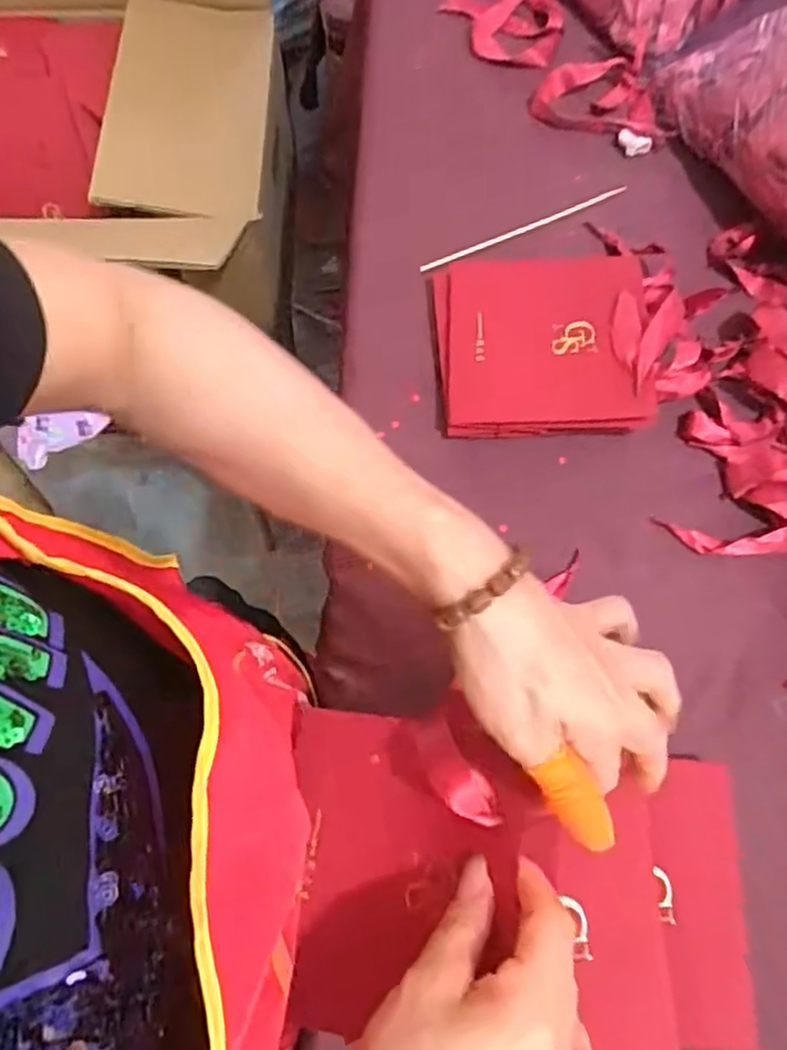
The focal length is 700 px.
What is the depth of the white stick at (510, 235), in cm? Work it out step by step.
Opposite edges: (419, 271), (626, 188)
Real size ≈ 18.3 cm
Size in the image = sqrt((626 - 419)^2 + (271 - 188)^2) = 223 px
Distance from the camera = focal length * real size / size in the image = 700 * 18.3 / 223 = 57.4 cm
